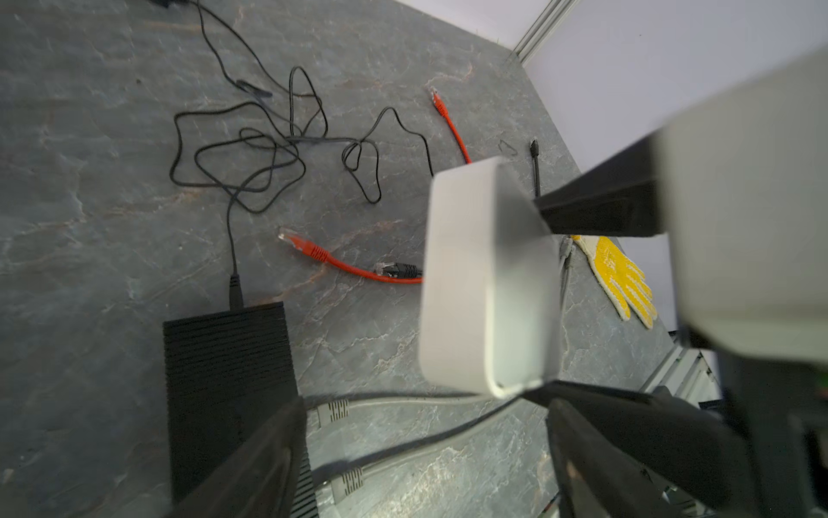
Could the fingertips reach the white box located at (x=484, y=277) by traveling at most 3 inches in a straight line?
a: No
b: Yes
b
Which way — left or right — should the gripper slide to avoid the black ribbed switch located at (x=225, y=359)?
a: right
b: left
a
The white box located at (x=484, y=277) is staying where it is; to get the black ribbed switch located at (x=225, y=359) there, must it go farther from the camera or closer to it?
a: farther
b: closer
b
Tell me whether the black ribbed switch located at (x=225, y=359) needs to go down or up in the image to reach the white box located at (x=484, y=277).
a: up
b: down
a
